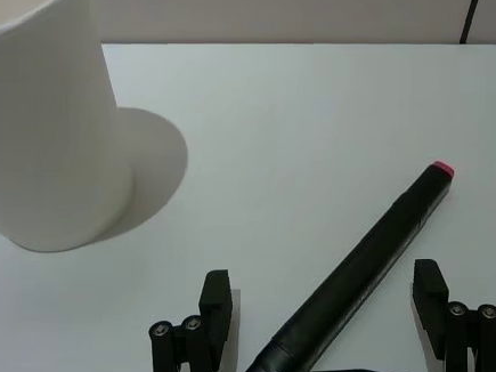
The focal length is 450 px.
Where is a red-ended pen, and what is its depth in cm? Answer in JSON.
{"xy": [297, 346], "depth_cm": 16.3}
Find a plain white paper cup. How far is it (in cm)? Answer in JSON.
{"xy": [38, 166], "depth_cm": 16.4}
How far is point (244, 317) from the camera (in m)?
0.192
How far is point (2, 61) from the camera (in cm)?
13.0
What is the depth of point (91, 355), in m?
0.180
